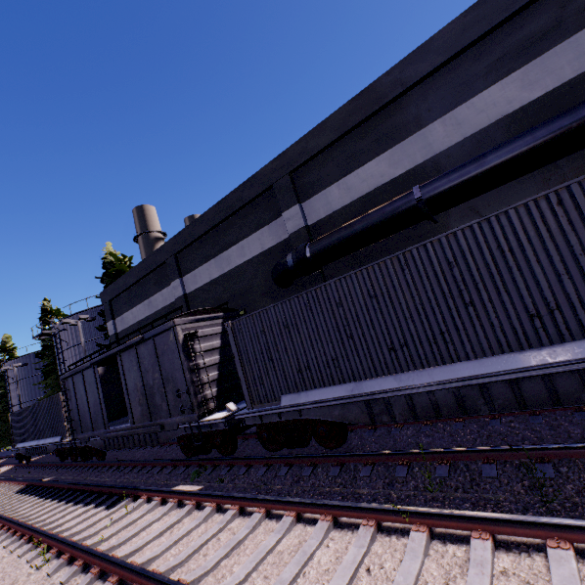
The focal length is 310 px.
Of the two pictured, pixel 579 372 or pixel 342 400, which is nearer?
pixel 579 372

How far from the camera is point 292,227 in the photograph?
13505mm

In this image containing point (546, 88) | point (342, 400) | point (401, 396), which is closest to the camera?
point (401, 396)

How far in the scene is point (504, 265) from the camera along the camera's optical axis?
5.49m

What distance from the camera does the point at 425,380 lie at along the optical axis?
6.15 meters

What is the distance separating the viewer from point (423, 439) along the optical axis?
7.33m

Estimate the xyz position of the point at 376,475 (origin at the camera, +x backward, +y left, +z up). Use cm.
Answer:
(-641, -170, -373)

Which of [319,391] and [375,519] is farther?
[319,391]

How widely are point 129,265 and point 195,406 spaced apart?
78.3ft

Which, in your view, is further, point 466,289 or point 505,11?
point 505,11

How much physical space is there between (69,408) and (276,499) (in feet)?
50.3

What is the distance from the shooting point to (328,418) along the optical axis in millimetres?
7540

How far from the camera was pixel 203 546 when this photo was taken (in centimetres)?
565

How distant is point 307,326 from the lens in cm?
789

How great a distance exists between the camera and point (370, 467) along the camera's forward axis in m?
6.67

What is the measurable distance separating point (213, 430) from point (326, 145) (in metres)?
11.1

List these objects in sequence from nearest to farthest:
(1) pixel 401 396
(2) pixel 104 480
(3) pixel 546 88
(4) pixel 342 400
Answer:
1. (1) pixel 401 396
2. (4) pixel 342 400
3. (3) pixel 546 88
4. (2) pixel 104 480

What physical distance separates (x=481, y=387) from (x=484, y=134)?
7953 mm

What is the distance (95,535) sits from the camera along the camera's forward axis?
295 inches

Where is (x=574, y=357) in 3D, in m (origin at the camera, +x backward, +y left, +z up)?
(-4.86, -4.32, -0.99)

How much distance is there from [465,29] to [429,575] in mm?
13132

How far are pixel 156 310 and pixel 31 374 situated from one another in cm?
3546

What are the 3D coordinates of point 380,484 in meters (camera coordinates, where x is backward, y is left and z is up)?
(-6.11, -1.70, -3.72)
